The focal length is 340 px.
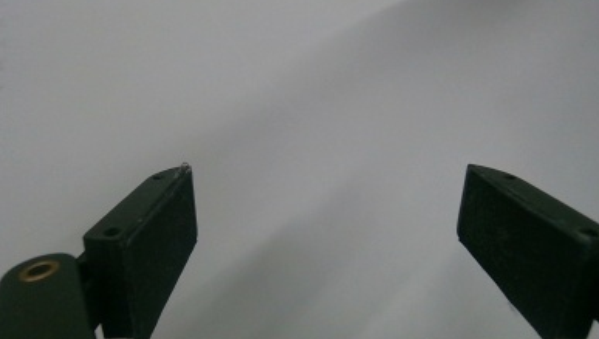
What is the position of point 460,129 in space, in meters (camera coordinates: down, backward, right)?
(-0.022, -0.187, 0.089)

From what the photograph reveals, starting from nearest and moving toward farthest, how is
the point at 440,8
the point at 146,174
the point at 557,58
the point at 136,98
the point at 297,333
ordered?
the point at 297,333
the point at 146,174
the point at 136,98
the point at 557,58
the point at 440,8

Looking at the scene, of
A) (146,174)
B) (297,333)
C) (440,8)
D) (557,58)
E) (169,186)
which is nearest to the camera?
(169,186)

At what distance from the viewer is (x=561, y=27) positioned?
0.833 feet

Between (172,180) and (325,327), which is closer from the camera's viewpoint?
(172,180)

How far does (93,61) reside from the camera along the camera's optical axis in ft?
0.658

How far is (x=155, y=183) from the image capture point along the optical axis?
8.5 centimetres

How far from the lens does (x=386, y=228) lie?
150 mm

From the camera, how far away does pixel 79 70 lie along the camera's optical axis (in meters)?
0.195

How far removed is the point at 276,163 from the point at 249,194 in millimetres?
21

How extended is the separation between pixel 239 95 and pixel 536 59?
201 millimetres

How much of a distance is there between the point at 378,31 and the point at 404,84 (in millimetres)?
55

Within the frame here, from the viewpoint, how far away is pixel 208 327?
0.402 ft

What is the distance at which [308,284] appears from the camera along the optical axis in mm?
134

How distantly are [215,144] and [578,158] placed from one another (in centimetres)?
19.1

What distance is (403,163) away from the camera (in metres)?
0.171

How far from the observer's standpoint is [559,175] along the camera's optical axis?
0.569ft

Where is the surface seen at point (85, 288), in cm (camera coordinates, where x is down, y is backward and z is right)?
(2.3, -6.3, -4.1)

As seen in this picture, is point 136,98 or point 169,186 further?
point 136,98

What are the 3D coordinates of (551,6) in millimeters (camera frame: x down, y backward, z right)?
(-131, -270, 202)

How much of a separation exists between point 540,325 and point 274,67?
179mm

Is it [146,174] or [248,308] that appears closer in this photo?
[248,308]

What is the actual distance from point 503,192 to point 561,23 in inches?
10.09
